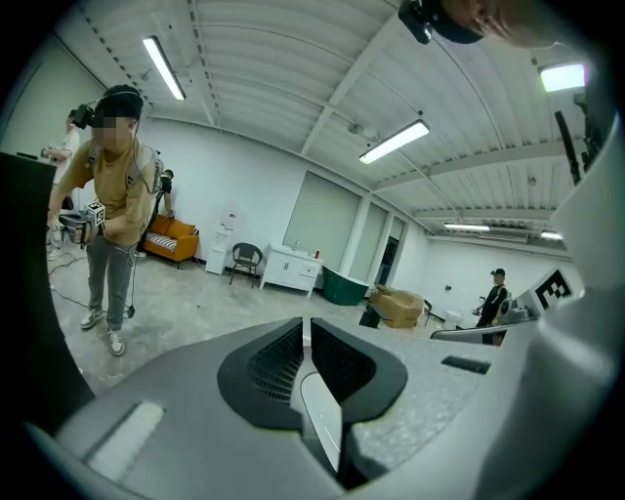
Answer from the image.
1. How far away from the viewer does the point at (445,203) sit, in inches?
107.0 in
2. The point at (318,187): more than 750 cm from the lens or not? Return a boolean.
false
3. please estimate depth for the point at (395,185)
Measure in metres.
2.702 m
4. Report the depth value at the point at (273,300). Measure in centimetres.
226.5 cm
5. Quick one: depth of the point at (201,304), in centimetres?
143.3 cm
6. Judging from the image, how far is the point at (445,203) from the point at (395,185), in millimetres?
1468 mm
